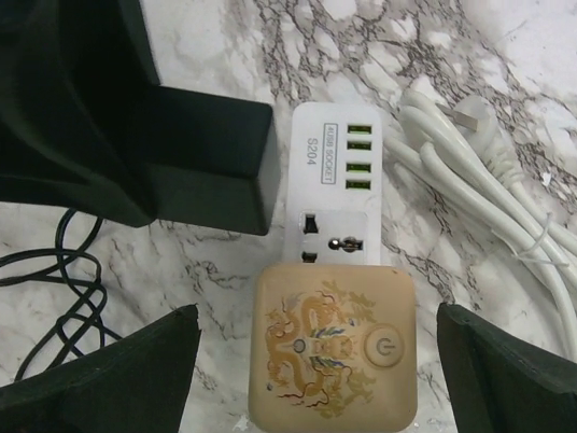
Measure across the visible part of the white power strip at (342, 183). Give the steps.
True size: about 4.7 cm
Opposite edges: (288, 182), (380, 184)
Apparent size = sqrt((380 - 288)^2 + (184 - 182)^2) = 92 px
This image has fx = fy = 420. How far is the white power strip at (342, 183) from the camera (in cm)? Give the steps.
Depth = focal length * true size / apparent size = 420 * 4.7 / 92 = 21.5 cm
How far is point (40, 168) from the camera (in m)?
0.12
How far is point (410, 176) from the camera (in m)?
0.25
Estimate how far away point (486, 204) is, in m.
0.20
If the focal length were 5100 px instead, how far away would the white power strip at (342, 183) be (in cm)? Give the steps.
Depth = focal length * true size / apparent size = 5100 * 4.7 / 92 = 260.5 cm
